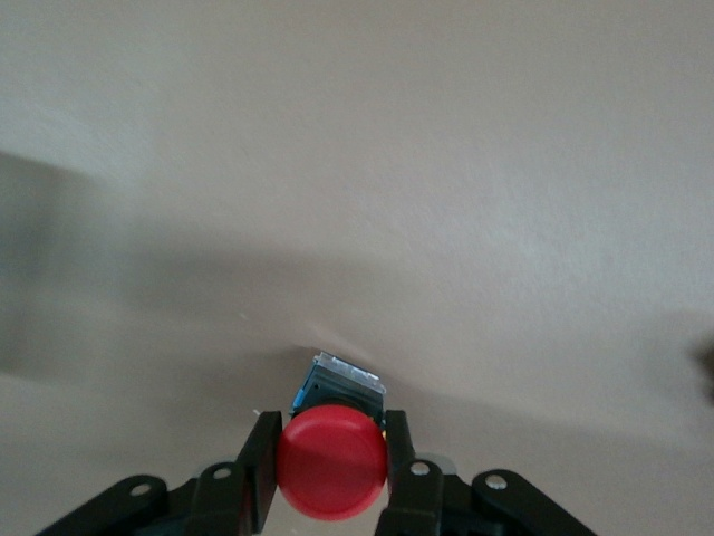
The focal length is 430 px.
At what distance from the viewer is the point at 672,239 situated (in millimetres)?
222

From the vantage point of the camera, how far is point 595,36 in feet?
0.698

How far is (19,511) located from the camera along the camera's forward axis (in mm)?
232

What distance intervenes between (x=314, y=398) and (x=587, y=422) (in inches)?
5.89

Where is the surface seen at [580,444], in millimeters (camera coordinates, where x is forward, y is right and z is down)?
(231, 119, 93)

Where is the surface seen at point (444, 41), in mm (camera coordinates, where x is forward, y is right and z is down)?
(213, 42, -114)

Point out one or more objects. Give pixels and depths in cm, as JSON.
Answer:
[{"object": "red button", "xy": [330, 461], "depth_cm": 15.3}]

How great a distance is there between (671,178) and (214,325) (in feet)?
0.808

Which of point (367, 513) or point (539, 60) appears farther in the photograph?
point (367, 513)

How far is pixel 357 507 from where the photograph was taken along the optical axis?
15.3 centimetres

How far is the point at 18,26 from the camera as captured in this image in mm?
211

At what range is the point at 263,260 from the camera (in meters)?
0.221

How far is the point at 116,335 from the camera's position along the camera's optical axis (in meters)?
0.224

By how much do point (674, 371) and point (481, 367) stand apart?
103mm

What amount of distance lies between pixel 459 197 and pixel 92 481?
247 millimetres

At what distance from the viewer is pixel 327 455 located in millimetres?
152

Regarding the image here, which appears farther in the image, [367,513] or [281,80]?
[367,513]
